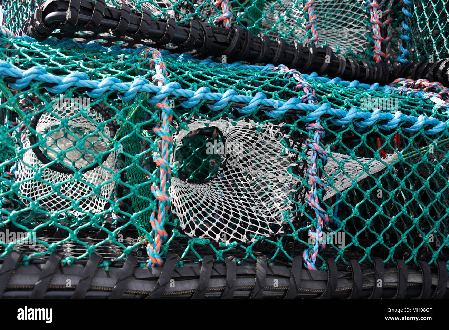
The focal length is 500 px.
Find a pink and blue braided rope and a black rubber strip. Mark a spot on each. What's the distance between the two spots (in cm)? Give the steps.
Pink and blue braided rope: pixel (313, 167), depth: about 82.8 cm
Black rubber strip: pixel (46, 276), depth: about 69.4 cm
Gap in the image plane: about 41.9 cm
Depth gap = 82.8 - 69.4 = 13.4 cm
Straight-line distance = sqrt(gap in the image plane^2 + depth gap^2) = sqrt(41.9^2 + 13.4^2) = 44.0 cm
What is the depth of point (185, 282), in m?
0.75
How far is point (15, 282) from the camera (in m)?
0.68
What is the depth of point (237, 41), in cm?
97.7
